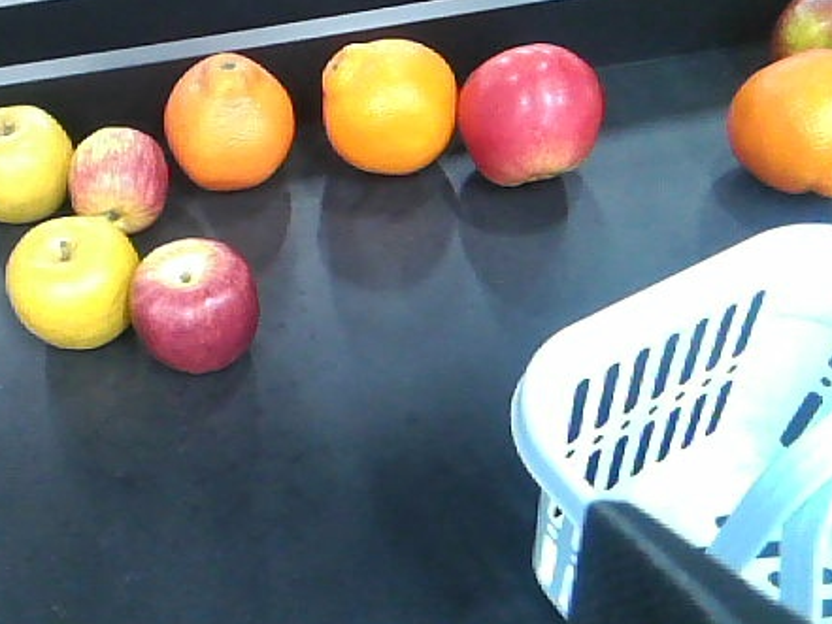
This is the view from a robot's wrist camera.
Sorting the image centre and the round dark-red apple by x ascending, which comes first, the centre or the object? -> the object
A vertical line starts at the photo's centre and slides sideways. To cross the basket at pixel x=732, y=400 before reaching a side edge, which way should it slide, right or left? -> right
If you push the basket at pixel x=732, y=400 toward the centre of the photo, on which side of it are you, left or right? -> right
